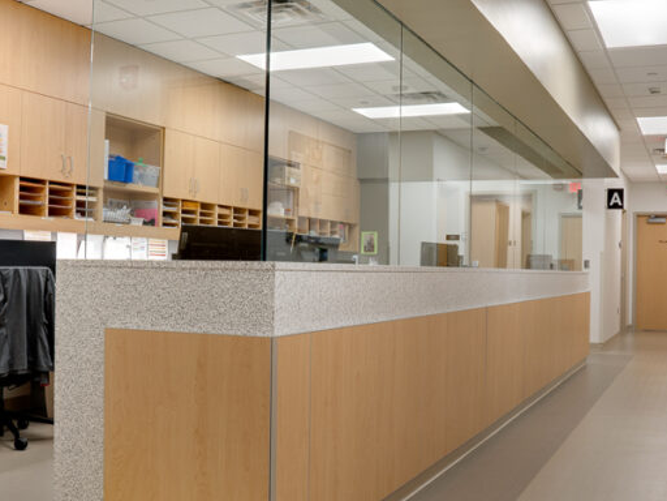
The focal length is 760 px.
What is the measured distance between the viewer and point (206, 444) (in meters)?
2.44

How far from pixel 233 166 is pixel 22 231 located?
2754mm

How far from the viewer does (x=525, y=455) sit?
426cm

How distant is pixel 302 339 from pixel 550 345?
4549mm

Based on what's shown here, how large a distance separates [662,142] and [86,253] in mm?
9395

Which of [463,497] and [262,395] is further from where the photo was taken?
[463,497]

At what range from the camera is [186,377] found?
2.48m

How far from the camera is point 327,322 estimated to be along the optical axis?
2.68 m

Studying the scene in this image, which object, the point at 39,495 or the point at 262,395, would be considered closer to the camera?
the point at 262,395

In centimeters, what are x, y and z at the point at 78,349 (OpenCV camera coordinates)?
(-91, 35, 270)

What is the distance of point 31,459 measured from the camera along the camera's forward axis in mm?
4138

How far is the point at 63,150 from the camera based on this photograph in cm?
567

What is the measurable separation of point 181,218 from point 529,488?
82.5 inches

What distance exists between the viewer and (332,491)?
2.70 meters

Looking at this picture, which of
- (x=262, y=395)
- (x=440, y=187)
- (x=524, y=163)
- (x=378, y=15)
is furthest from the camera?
(x=524, y=163)

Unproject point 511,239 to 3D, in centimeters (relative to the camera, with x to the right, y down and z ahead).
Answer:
(131, -8, 557)

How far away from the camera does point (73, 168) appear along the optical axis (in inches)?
226

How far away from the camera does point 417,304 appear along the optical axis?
3503mm

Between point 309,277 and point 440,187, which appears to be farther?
point 440,187

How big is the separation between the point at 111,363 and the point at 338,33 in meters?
1.53

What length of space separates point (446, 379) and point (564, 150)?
14.7ft

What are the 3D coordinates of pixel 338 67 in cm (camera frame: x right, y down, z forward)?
(2, -73, 305)

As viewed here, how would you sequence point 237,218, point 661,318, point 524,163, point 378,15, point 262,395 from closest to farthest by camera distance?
point 262,395 < point 237,218 < point 378,15 < point 524,163 < point 661,318
